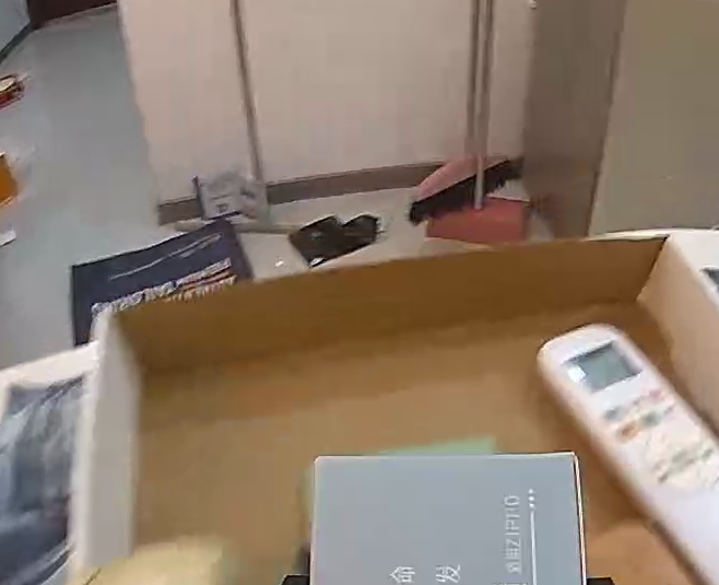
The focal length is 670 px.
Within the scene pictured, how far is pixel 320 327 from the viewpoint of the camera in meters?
0.28

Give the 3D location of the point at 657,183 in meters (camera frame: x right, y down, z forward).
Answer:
(0.601, -0.245, 1.282)

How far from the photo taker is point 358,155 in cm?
169.7

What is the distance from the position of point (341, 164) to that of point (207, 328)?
1.49m

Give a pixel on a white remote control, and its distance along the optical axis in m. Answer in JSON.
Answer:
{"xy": [680, 480], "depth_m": 0.206}

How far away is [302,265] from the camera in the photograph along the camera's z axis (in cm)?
157.7

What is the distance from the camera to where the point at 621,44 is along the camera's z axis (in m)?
1.08

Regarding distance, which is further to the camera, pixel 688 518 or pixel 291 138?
pixel 291 138

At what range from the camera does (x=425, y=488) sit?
4.72 inches

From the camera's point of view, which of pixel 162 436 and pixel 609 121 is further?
pixel 609 121

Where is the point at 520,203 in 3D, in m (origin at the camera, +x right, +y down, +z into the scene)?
(0.388, -0.224, 1.612)

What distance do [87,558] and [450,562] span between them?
125 millimetres

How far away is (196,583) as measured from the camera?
14.0 centimetres

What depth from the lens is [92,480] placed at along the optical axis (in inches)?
7.92

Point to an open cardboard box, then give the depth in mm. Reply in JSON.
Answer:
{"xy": [385, 327], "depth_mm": 283}

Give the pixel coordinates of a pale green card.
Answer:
[439,448]

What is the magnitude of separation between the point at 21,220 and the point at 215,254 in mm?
763

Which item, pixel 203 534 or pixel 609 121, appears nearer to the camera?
pixel 203 534

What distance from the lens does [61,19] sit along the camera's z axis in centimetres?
369.4

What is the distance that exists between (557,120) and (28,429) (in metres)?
1.39
